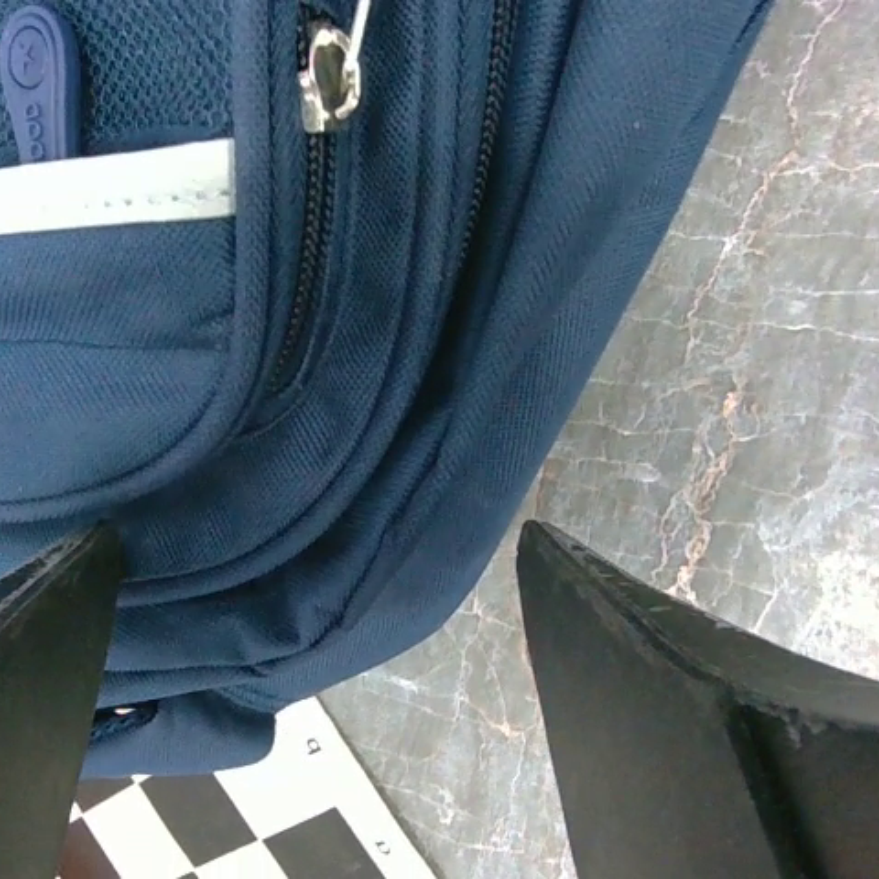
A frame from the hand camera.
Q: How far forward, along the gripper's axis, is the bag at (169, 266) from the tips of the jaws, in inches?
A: 0.7 inches
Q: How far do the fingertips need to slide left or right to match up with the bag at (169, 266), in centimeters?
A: left: 2.3 centimeters
